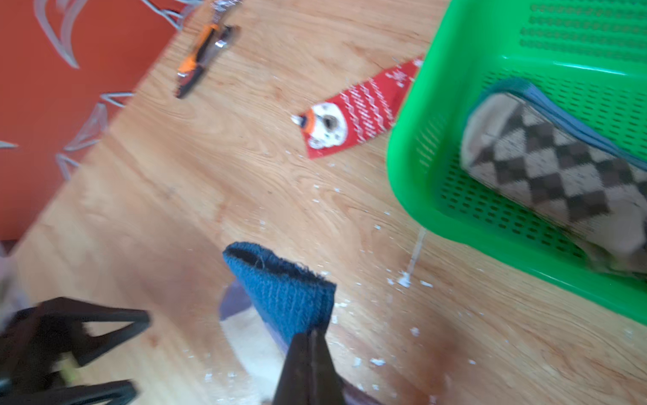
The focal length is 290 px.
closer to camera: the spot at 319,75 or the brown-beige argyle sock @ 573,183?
brown-beige argyle sock @ 573,183
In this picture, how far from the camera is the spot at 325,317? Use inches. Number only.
3.9
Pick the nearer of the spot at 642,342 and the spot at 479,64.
spot at 642,342
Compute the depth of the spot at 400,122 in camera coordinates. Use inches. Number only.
9.8
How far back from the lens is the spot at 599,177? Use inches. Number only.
10.0
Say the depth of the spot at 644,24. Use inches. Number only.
10.4
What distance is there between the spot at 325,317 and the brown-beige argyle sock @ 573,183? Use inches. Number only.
10.8
